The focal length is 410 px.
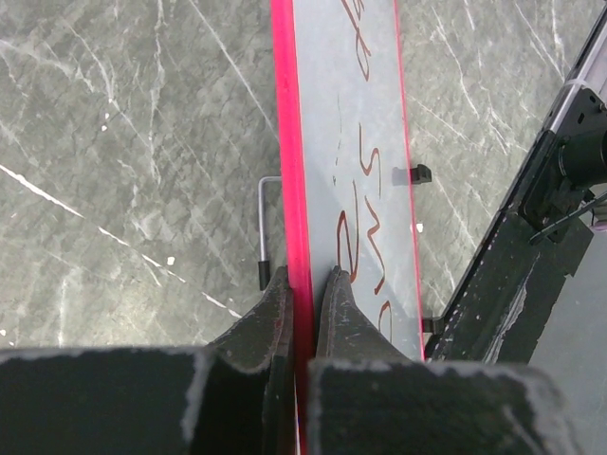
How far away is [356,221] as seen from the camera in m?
0.181

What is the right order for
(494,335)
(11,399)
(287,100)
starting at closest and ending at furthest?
1. (11,399)
2. (287,100)
3. (494,335)

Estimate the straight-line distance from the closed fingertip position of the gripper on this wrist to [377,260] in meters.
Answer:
0.075

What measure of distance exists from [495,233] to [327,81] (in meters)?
0.358

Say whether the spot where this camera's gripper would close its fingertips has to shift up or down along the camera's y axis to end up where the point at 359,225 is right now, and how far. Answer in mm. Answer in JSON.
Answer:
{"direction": "up", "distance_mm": 19}

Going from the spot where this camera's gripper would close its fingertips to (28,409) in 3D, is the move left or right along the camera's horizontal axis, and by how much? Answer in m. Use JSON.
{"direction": "left", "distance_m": 0.028}

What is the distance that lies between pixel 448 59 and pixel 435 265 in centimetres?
23.0

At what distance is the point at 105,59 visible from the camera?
0.350m

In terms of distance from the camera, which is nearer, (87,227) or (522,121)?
(87,227)

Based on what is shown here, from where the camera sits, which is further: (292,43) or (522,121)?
(522,121)

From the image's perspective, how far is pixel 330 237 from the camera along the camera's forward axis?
0.144 m

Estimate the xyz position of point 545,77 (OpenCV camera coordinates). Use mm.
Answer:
(300, -186, 482)

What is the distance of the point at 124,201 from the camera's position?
1.137ft

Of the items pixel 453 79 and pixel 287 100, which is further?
pixel 453 79

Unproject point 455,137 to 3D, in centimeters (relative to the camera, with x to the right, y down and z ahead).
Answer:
(16.8, -9.9, 44.0)

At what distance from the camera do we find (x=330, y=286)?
119 millimetres

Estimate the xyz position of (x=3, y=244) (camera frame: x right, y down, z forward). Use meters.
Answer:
(-0.225, 0.013, 0.324)

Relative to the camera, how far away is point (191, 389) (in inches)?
1.47

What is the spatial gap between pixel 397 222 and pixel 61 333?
0.272m

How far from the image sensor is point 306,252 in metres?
0.120

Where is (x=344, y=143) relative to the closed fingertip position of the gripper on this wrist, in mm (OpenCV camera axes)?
(12, -54, 24)

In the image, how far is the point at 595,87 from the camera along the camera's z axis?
499mm

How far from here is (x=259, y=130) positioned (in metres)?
0.380

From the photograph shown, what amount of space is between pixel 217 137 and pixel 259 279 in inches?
5.14

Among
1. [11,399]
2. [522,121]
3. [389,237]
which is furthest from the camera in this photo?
[522,121]

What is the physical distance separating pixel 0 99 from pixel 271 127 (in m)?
0.209
